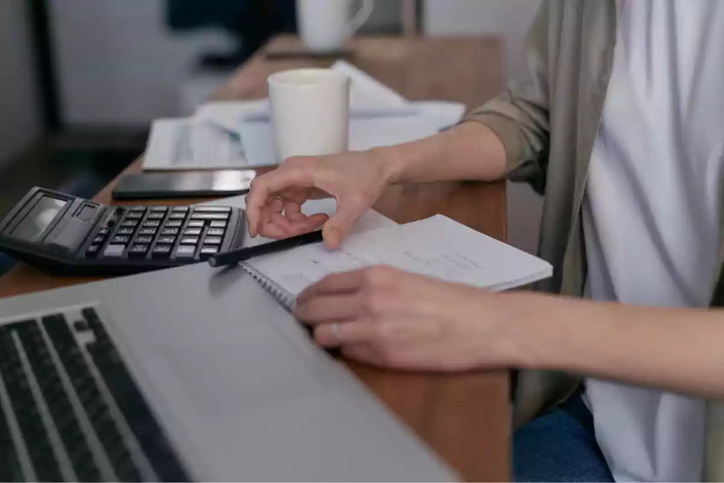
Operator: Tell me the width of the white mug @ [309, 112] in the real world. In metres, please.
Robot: 0.09 metres.
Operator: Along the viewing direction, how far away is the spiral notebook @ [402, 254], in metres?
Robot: 0.94 metres.
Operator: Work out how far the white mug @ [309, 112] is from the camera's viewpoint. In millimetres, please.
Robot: 1160 millimetres.
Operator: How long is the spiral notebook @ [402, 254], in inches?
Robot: 9 inches.
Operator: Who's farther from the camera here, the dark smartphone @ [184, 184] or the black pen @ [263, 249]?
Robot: The dark smartphone.
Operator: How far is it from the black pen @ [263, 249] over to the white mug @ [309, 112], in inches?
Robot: 10 inches.
